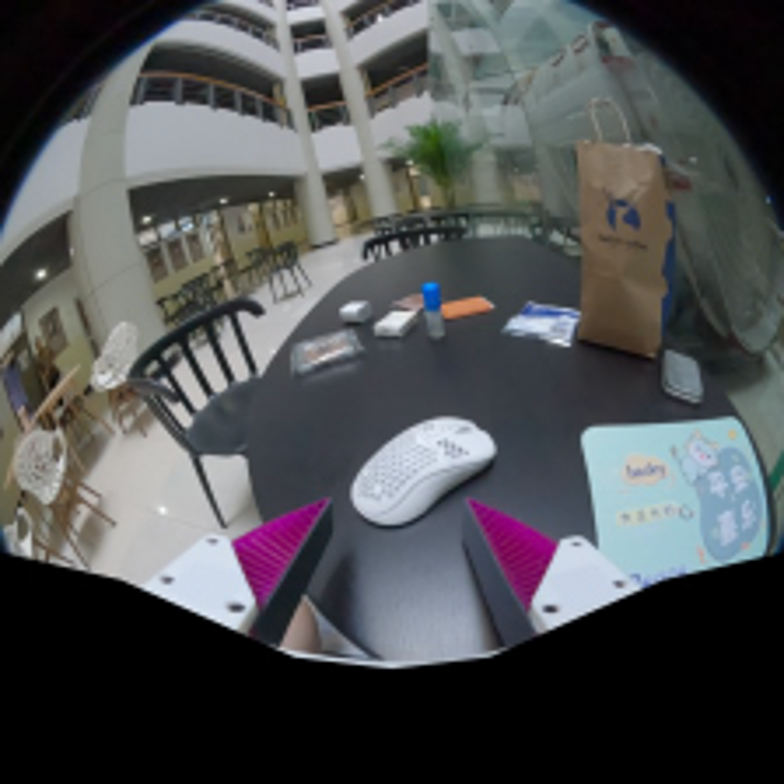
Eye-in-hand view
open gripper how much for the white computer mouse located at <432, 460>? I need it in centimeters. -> It measures about 5.4 centimeters.
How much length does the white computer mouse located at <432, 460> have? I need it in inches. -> It's about 4.4 inches long.
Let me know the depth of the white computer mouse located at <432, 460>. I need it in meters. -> Around 0.218 meters.
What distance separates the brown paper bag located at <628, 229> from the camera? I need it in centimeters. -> 23.3 centimeters.
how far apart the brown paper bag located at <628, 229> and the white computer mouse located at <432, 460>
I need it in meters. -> My estimate is 0.343 meters.
